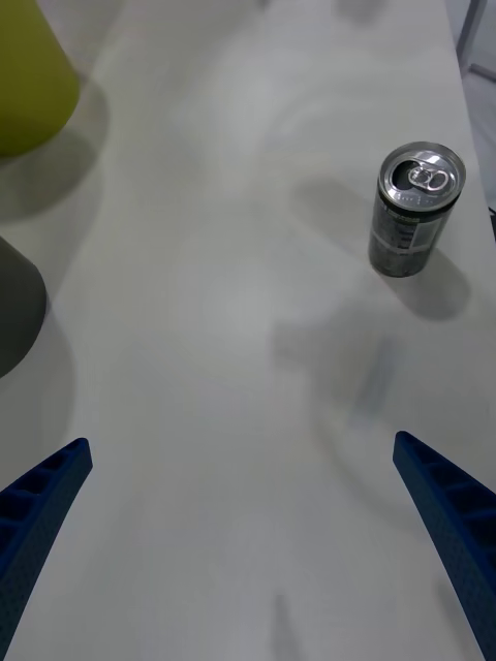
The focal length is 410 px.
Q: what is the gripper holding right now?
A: nothing, it's empty
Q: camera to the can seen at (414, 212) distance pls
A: 25.4 centimeters.
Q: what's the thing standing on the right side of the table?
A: an opened drink can
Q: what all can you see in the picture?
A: there's a small silver and dark can, part of a yellow-green rounded object, part of a dark gray rounded object, and two blue gripper fingers over a white table.
